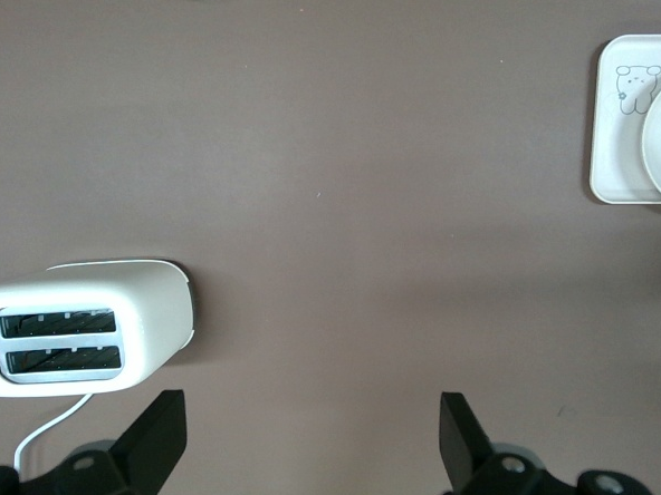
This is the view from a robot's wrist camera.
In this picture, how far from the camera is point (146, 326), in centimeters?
48.5 cm
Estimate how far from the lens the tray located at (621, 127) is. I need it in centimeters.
58.1 cm
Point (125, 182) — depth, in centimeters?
61.1 cm
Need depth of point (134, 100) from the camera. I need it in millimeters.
598 mm
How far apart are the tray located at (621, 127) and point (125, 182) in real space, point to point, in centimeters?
69.0 cm
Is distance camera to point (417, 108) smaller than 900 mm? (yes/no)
yes
